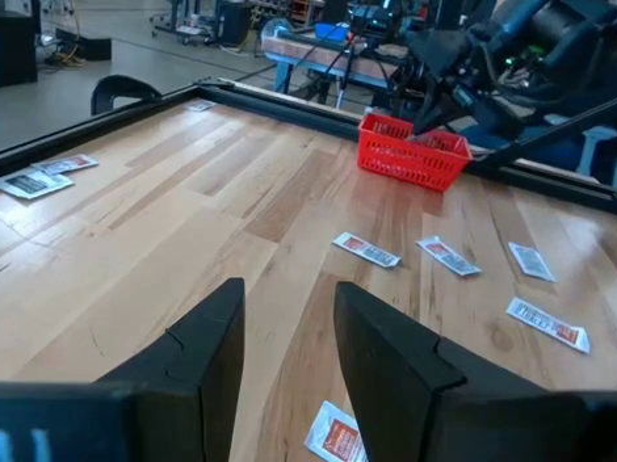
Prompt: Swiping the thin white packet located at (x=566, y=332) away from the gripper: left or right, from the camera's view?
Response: Right.

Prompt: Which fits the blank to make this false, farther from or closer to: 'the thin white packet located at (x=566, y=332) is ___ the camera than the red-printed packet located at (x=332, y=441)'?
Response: Closer to.

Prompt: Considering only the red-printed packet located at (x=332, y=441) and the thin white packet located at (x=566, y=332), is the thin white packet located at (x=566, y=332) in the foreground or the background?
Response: The background.

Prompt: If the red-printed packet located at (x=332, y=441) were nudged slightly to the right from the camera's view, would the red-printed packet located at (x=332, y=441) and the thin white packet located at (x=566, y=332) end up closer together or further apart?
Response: Closer together.

